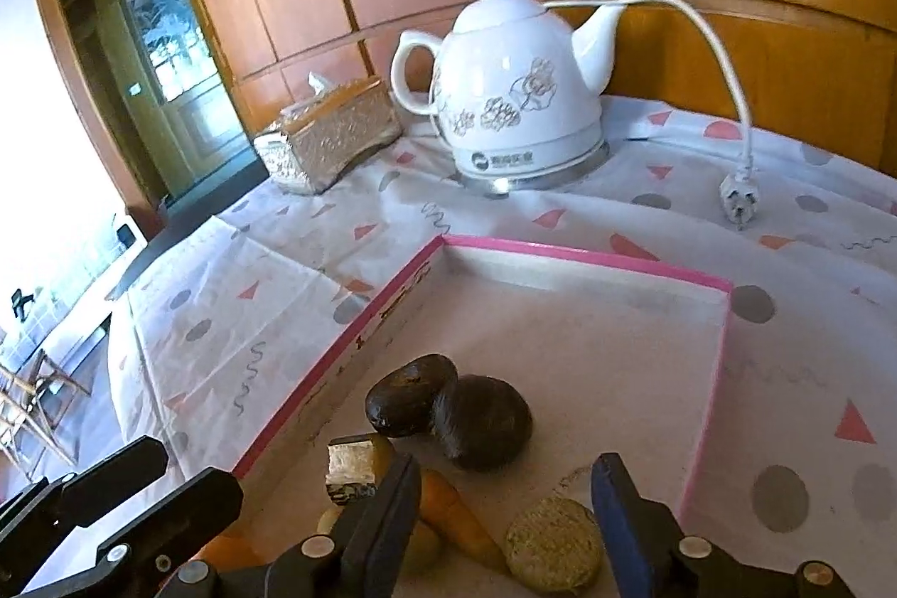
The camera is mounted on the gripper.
1. Can you tell me whether the pink-rimmed shallow tray @ (x=611, y=345) or the carrot @ (x=445, y=512) is closer to the camera?
The carrot is closer to the camera.
2. What depth would a depth sensor at the camera report for the white flowered electric kettle @ (x=512, y=101), in inches?
Its depth is about 12 inches.
3. Along the viewing direction, how far away is the dark brown round fruit @ (x=480, y=422), in inches?
It's 7 inches away.
